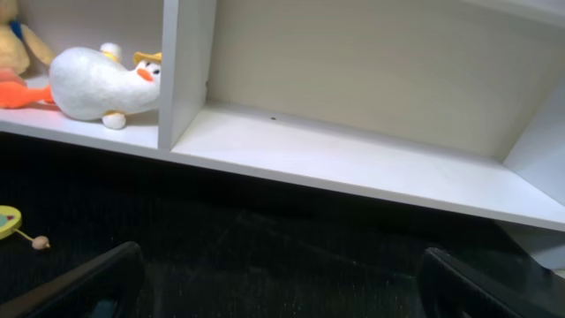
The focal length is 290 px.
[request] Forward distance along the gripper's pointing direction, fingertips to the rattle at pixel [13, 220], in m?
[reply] 0.137 m
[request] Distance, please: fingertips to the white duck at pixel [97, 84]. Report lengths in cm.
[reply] 28.6 cm
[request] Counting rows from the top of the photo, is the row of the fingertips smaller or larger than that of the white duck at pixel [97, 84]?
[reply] larger
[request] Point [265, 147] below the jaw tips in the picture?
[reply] no
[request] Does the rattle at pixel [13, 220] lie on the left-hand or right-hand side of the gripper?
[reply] left
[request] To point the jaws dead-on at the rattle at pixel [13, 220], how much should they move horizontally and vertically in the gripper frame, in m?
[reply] left by 0.258 m and down by 0.106 m
